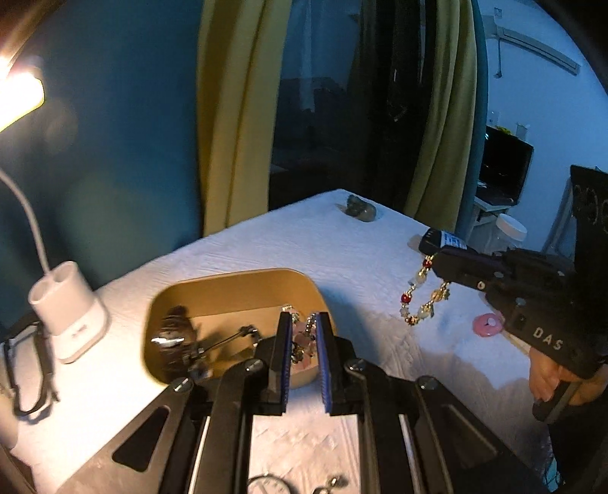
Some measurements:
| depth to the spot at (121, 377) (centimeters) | 17 |
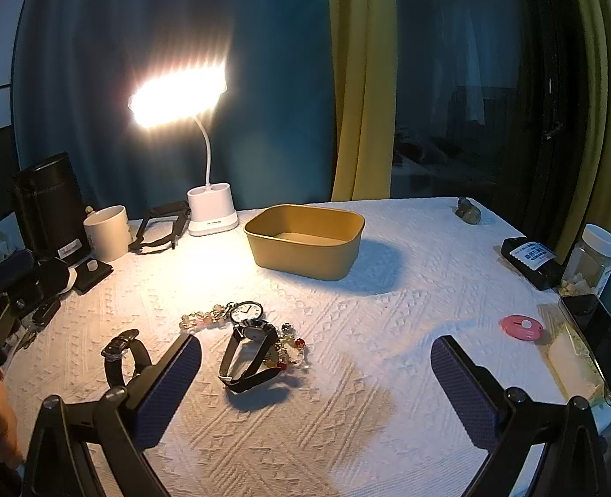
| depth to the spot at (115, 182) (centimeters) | 55 |
